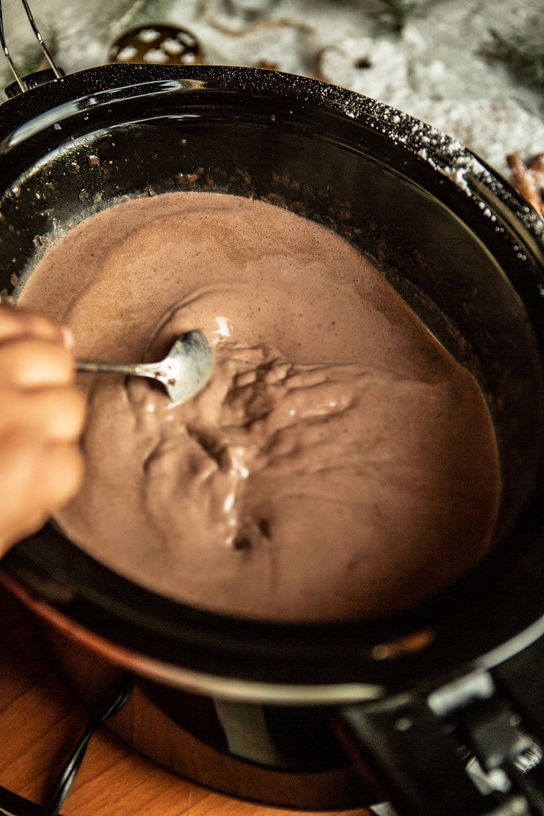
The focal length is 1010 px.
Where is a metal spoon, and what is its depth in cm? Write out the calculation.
Position in the image: (171, 369)
Edge pixels: (79, 370), (213, 362)
Size in the image = √((213 - 79)² + (370 - 362)²) = 134 px
Actual size ≈ 7.9 cm
Depth = focal length · actual size / size in the image = 1010 · 7.9 / 134 = 59.5 cm
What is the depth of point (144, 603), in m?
0.478
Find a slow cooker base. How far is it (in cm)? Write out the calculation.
Position in the image: (216, 736)
Edge pixels: (37, 638), (370, 802)
Size in the image = √((370 - 37)² + (802 - 638)²) = 371 px
Actual size ≈ 19.7 cm
Depth = focal length · actual size / size in the image = 1010 · 19.7 / 371 = 53.6 cm
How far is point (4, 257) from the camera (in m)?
0.617
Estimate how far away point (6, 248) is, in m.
0.618
